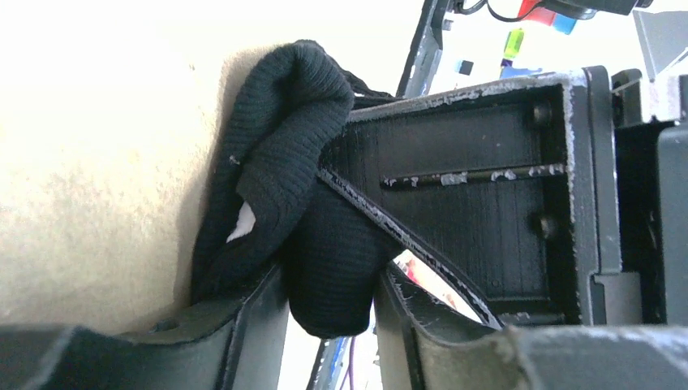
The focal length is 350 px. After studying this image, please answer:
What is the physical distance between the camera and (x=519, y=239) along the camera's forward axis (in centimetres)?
9.8

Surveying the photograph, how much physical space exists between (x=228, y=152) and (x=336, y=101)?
3.4 cm

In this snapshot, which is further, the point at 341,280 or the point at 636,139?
the point at 341,280

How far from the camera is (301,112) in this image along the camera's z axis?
0.099m

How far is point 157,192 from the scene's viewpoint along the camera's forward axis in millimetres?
73

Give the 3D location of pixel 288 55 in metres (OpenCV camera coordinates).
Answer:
(-0.016, -0.037, 0.091)

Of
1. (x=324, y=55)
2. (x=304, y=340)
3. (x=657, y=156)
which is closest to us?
(x=657, y=156)

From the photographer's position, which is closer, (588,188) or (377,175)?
(588,188)

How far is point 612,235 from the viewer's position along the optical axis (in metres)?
0.082

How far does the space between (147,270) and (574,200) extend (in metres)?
0.100

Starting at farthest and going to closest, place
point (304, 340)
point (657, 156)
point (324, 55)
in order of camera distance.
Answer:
point (304, 340) → point (324, 55) → point (657, 156)

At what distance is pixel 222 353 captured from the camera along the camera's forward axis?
64 millimetres

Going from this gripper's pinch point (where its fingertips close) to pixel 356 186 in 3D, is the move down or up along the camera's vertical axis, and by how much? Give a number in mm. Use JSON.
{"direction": "up", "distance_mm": 28}

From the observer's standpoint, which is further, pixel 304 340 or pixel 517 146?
pixel 304 340

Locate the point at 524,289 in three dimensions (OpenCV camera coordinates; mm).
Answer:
(50, 27, 100)

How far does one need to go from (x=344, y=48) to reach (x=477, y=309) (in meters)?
0.111

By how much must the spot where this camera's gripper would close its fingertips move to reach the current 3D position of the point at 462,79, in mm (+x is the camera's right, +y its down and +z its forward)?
(268, -292, 647)

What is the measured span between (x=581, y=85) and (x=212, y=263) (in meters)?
0.103

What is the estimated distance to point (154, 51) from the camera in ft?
0.202

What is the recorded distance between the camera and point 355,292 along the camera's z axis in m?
0.118

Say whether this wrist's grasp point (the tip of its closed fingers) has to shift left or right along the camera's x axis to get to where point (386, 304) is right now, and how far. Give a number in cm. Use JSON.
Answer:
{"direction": "right", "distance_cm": 1.7}

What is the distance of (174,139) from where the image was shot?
2.87 inches

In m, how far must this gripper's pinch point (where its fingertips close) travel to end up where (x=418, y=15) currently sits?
0.204

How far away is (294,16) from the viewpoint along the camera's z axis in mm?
101

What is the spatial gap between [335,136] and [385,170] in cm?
1.9

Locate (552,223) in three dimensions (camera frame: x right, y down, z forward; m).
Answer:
(0.053, 0.007, 0.091)
